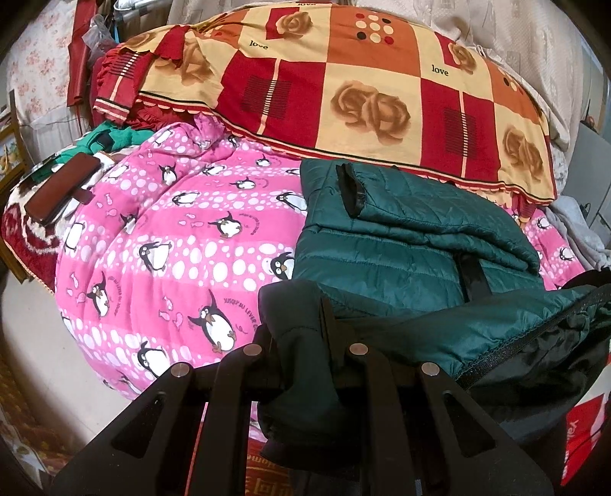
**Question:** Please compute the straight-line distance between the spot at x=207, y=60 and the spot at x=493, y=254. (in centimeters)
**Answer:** The estimated distance from the spot at x=493, y=254 to the spot at x=207, y=60 is 72.4 centimeters.

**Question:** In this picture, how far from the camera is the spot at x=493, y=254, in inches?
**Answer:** The camera sees the spot at x=493, y=254 at a depth of 9.8 inches.

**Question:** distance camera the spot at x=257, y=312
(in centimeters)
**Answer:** The camera sees the spot at x=257, y=312 at a depth of 22.4 centimeters.

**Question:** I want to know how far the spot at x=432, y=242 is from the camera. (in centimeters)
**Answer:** The camera is separated from the spot at x=432, y=242 by 25.7 centimeters.

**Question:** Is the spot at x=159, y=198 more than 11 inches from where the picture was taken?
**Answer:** Yep

